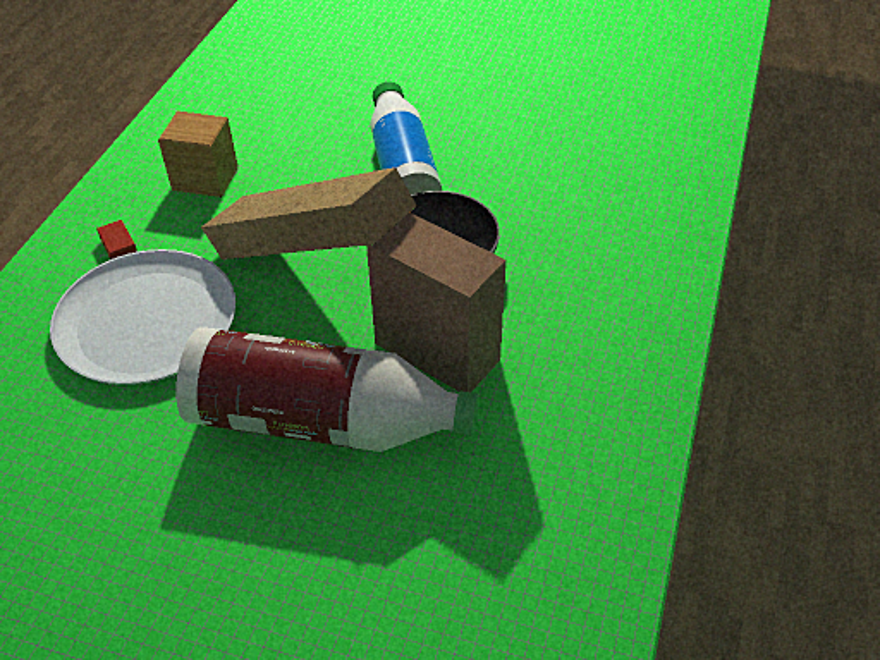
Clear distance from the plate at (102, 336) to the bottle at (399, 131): 155 mm
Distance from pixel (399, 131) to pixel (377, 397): 314 mm
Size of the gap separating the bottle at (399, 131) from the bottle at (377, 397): 192 mm
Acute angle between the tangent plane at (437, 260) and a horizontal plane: 0 deg
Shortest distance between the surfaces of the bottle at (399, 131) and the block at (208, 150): 127 mm
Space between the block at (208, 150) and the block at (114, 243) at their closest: 63 mm
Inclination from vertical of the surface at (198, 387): 39 deg
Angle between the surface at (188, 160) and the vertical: 0 deg
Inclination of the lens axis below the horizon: 48 deg
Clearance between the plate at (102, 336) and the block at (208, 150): 85 mm
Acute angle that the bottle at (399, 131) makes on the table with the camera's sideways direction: 79 deg
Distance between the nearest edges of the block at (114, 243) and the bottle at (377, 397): 154 mm
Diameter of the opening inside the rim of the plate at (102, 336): 141 mm
